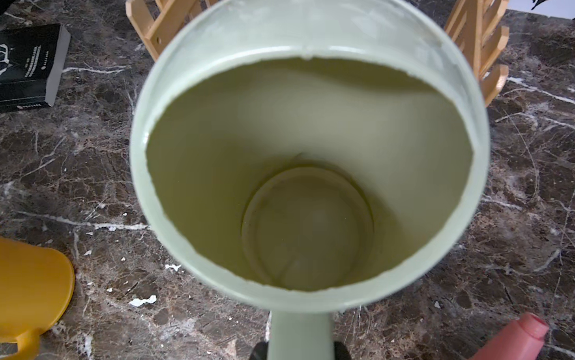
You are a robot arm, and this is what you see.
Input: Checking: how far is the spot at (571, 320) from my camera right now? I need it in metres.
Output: Roughly 0.260 m
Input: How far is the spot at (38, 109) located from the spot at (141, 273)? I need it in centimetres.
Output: Roughly 30.2 cm
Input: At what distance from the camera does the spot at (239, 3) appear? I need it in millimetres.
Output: Roughly 75 mm
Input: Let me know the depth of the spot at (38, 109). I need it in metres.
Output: Roughly 0.417 m
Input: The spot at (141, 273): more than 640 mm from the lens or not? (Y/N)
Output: N
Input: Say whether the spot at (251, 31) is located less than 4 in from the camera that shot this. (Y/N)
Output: Y
